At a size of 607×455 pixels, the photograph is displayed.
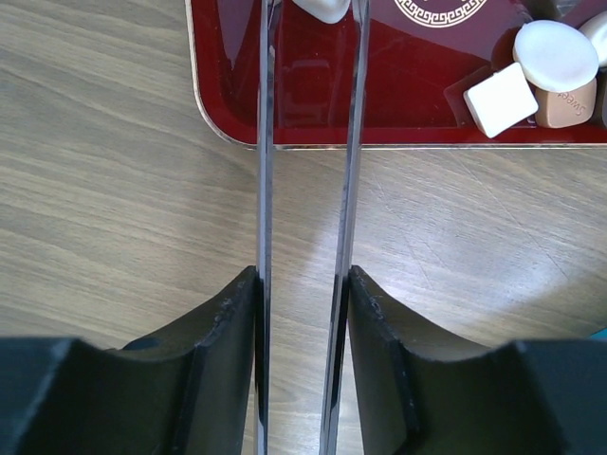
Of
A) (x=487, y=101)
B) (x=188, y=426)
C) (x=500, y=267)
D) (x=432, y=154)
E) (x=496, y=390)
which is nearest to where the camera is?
(x=496, y=390)

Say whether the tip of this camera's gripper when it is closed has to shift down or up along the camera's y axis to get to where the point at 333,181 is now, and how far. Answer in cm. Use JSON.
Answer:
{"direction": "up", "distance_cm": 4.6}

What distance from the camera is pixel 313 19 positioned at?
18.4 cm

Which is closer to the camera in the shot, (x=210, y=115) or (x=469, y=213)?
(x=210, y=115)

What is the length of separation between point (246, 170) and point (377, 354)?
0.151 metres

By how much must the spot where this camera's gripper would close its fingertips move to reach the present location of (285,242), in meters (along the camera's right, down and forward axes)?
(-0.012, -0.010, 0.079)

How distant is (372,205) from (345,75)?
0.074 meters

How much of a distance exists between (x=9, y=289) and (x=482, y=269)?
30.7cm

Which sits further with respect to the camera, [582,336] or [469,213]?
[582,336]

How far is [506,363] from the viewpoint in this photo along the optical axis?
0.123 feet

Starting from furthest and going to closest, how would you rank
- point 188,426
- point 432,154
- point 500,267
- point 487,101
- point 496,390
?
point 500,267 → point 432,154 → point 487,101 → point 188,426 → point 496,390

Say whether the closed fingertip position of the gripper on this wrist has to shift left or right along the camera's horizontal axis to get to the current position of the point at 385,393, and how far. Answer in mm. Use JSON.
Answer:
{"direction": "right", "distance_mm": 19}

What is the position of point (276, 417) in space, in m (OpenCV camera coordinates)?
(-0.023, 0.142, 0.280)

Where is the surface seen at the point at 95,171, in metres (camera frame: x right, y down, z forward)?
(-0.122, -0.034, 0.212)

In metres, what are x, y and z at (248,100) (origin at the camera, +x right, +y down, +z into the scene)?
(-0.031, -0.070, 0.197)

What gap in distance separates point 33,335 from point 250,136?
0.208 metres

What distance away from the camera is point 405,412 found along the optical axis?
0.063 meters

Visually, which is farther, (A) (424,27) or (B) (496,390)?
(A) (424,27)

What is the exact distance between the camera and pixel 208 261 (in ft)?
0.764

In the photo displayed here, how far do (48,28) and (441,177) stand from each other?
0.223 metres

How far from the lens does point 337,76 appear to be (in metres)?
0.194

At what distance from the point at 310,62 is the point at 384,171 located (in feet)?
0.235

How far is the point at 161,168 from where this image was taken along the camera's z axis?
21.2 cm

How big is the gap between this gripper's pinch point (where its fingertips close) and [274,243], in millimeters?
82

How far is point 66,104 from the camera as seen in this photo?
199 mm

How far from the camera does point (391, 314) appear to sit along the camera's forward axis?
0.314 feet

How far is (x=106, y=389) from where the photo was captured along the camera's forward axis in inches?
1.69
